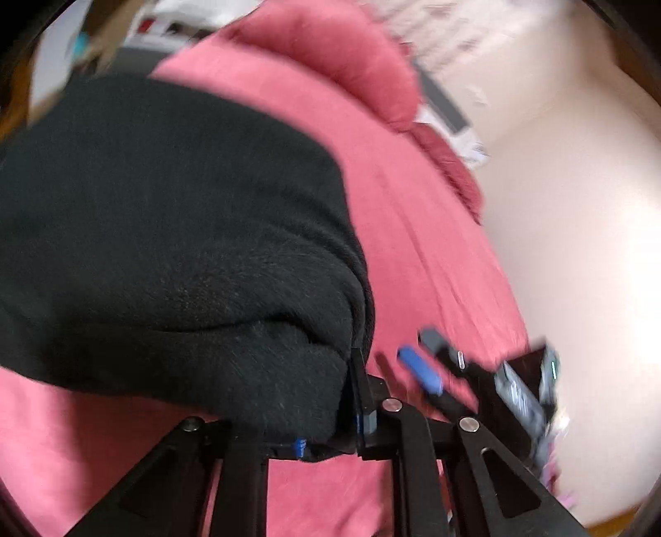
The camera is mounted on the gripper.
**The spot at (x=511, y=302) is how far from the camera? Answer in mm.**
Depth: 1029 millimeters.

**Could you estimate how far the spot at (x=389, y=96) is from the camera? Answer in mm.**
775 millimeters from the camera.

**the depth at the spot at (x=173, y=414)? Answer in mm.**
Estimated at 130 millimeters.

